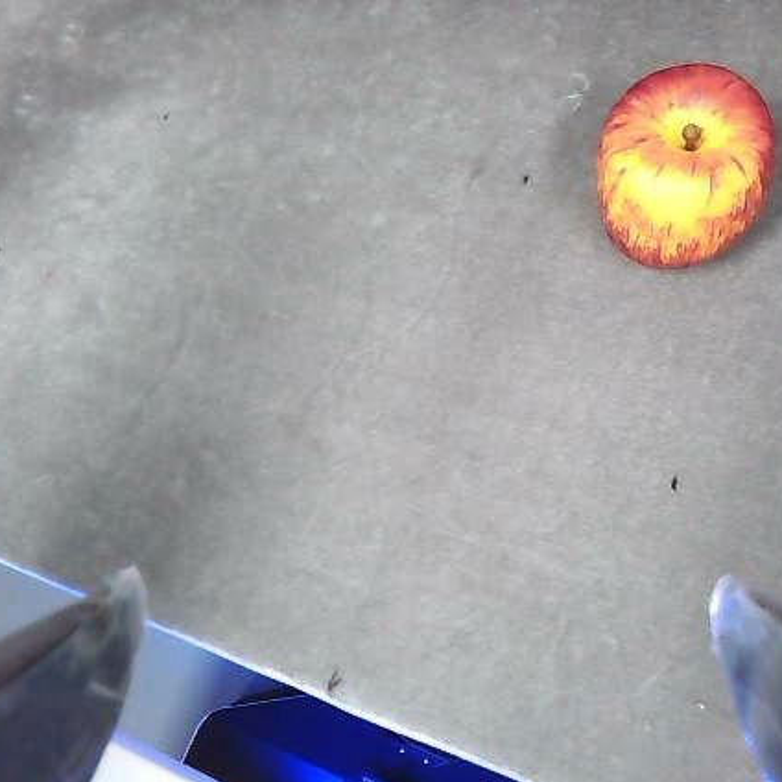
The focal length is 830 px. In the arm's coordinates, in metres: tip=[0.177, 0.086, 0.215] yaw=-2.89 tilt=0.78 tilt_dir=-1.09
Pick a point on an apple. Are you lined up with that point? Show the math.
Apple: at (687, 161)
Spot straight below the gripper: (551, 704)
Error right in the picture ≈ 0.066 m
Error up in the picture ≈ 0.187 m
Picture right, in the arm's axes = (cos(yaw), sin(yaw)) = (cos(-2.89), sin(-2.89)) = (-0.969, -0.249)
Picture up, in the arm's axes = (-sin(yaw), cos(yaw)) = (0.249, -0.969)
Move = error right × picture right + error up × picture up = 0.066 × (-0.969, -0.249) + 0.187 × (0.249, -0.969) = (-0.017, -0.198) m
Target = tip + move = (0.177, 0.086) + (-0.017, -0.198) = (0.160, -0.112) m
Distance to move = √((-0.017)² + (-0.198)²) = 0.199 m
Lined up (within 0.02 m)? 0.199 ≥ 0.02, so no
